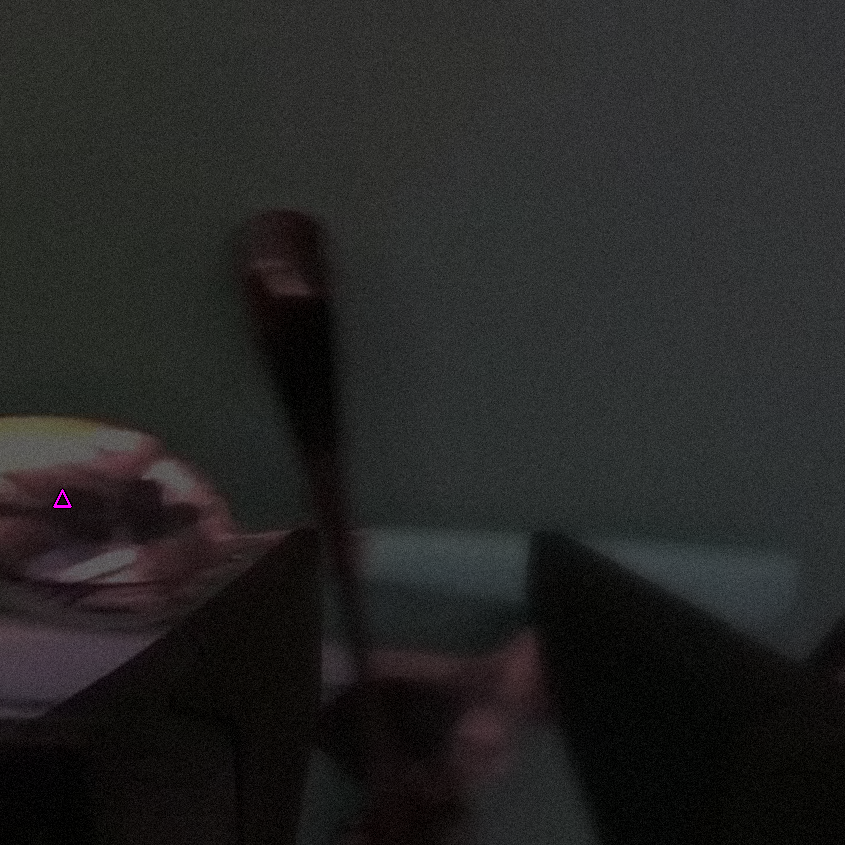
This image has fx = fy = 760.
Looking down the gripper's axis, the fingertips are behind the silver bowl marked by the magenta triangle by 2.9 centimetres.
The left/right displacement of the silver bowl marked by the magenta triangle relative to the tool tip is 6.5 centimetres left.
